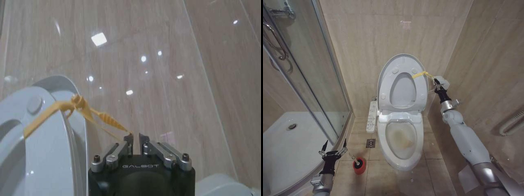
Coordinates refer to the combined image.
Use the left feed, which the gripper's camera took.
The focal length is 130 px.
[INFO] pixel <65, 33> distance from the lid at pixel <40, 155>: 61.5 cm.
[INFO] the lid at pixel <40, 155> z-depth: 19.1 cm.
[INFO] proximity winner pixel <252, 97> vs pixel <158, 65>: Pixel <252, 97>.
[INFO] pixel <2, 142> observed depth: 26.9 cm.
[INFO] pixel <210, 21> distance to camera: 37.8 cm.
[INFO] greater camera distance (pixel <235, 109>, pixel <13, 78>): Pixel <13, 78>.
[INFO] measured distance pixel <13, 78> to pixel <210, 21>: 92.8 cm.
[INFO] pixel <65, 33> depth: 67.6 cm.
